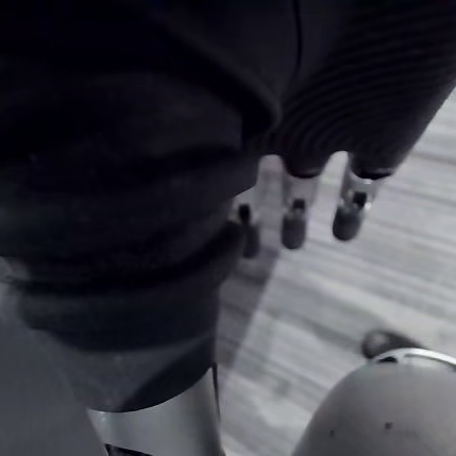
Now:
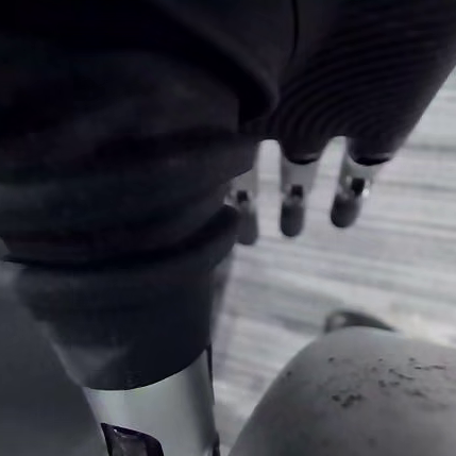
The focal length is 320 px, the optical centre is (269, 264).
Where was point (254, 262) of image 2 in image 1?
[298, 264]
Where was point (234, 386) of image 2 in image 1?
[260, 387]
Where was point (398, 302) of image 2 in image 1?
[447, 331]
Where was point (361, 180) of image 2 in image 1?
moved
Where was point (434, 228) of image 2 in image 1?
out of view
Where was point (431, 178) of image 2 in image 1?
out of view
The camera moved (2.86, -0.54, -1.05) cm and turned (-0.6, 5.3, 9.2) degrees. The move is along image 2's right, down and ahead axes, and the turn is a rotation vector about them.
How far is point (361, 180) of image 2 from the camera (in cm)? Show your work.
In image 1: it moved, so can't triangulate
Estimated depth: about 14.3 cm
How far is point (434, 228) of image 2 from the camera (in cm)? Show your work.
In image 1: out of view, so can't triangulate
Estimated depth: about 52.7 cm
